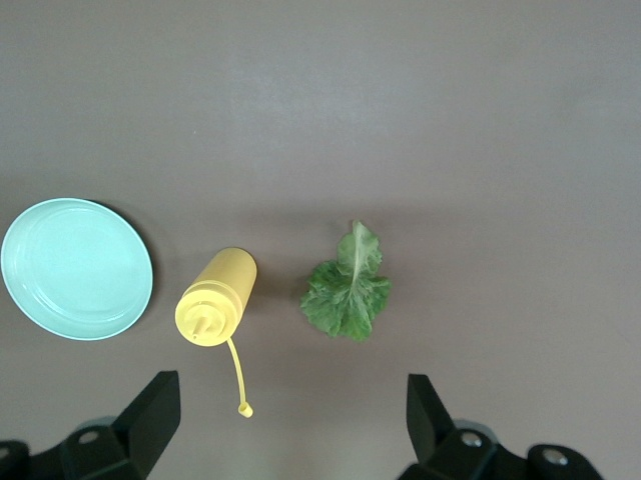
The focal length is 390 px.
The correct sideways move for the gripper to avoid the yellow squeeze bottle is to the right.
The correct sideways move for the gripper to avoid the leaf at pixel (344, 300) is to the left.
